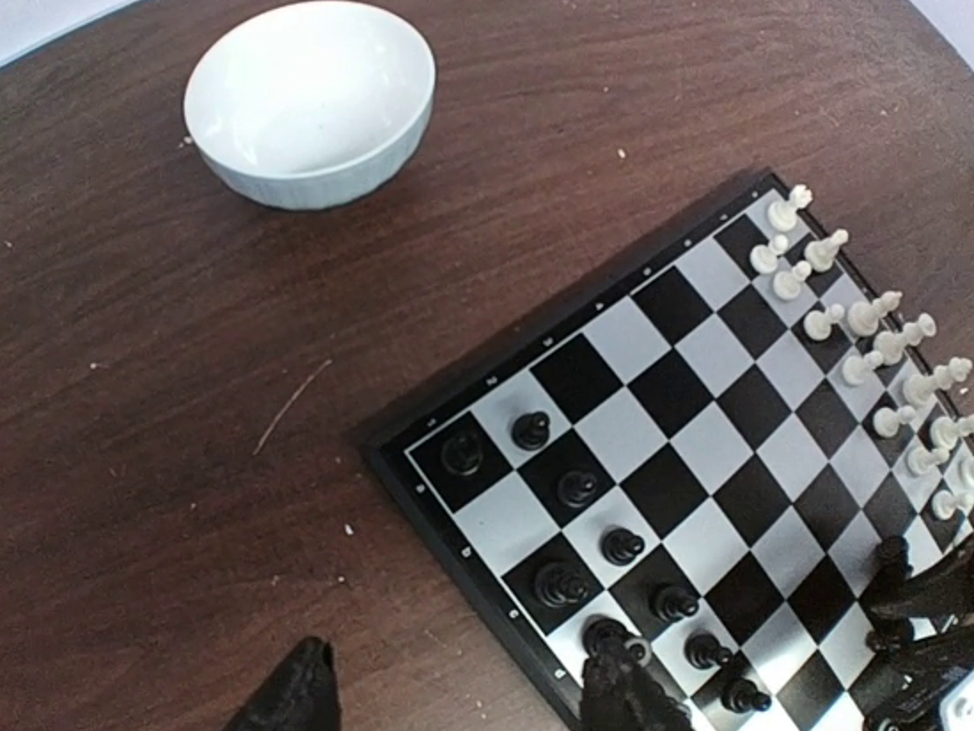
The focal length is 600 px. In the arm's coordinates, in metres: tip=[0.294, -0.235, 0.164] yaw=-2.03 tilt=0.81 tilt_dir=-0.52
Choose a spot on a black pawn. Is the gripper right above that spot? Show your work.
Black pawn: pixel (531, 430)
Spot straight below the gripper: (435, 624)
Error right in the image: about 0.037 m
Error up in the image: about 0.080 m
Image right, in the arm's axes = (cos(yaw), sin(yaw)) = (cos(-2.03), sin(-2.03)) = (-0.443, -0.896)
Image up, in the arm's axes = (-sin(yaw), cos(yaw)) = (0.896, -0.443)
Move = error right * image right + error up * image up = 0.037 * (-0.443, -0.896) + 0.080 * (0.896, -0.443) = (0.055, -0.069) m
Goal = tip + move = (0.294, -0.235) + (0.055, -0.069) = (0.349, -0.304) m
Distance to move = sqrt(0.055^2 + (-0.069)^2) = 0.088 m
Lined up (within 0.02 m)? 0.088 >= 0.02, so no
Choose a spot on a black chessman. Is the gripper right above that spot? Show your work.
Black chessman: pixel (673, 604)
Spot straight below the gripper: (435, 624)
Error right in the image: about 0.098 m
Error up in the image: about 0.006 m
Image right, in the arm's axes = (cos(yaw), sin(yaw)) = (cos(-2.03), sin(-2.03)) = (-0.443, -0.896)
Image up, in the arm's axes = (-sin(yaw), cos(yaw)) = (0.896, -0.443)
Move = error right * image right + error up * image up = 0.098 * (-0.443, -0.896) + 0.006 * (0.896, -0.443) = (-0.038, -0.090) m
Goal = tip + move = (0.294, -0.235) + (-0.038, -0.090) = (0.256, -0.325) m
Distance to move = sqrt((-0.038)^2 + (-0.090)^2) = 0.098 m
Lined up (within 0.02 m)? 0.098 >= 0.02, so no
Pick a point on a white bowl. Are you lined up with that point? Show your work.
White bowl: pixel (309, 98)
Spot straight below the gripper: (435, 624)
Error right in the image: about -0.076 m
Error up in the image: about 0.257 m
Image right, in the arm's axes = (cos(yaw), sin(yaw)) = (cos(-2.03), sin(-2.03)) = (-0.443, -0.896)
Image up, in the arm's axes = (-sin(yaw), cos(yaw)) = (0.896, -0.443)
Move = error right * image right + error up * image up = -0.076 * (-0.443, -0.896) + 0.257 * (0.896, -0.443) = (0.264, -0.046) m
Goal = tip + move = (0.294, -0.235) + (0.264, -0.046) = (0.558, -0.281) m
Distance to move = sqrt(0.264^2 + (-0.046)^2) = 0.268 m
Lined up (within 0.02 m)? 0.268 >= 0.02, so no
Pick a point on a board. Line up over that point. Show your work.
Board: pixel (715, 423)
Spot straight below the gripper: (435, 624)
Error right in the image: about 0.125 m
Error up in the image: about 0.085 m
Image right, in the arm's axes = (cos(yaw), sin(yaw)) = (cos(-2.03), sin(-2.03)) = (-0.443, -0.896)
Image up, in the arm's axes = (-sin(yaw), cos(yaw)) = (0.896, -0.443)
Move = error right * image right + error up * image up = 0.125 * (-0.443, -0.896) + 0.085 * (0.896, -0.443) = (0.021, -0.150) m
Goal = tip + move = (0.294, -0.235) + (0.021, -0.150) = (0.315, -0.385) m
Distance to move = sqrt(0.021^2 + (-0.150)^2) = 0.151 m
Lined up before the move (within 0.02 m)? 0.151 >= 0.02, so no
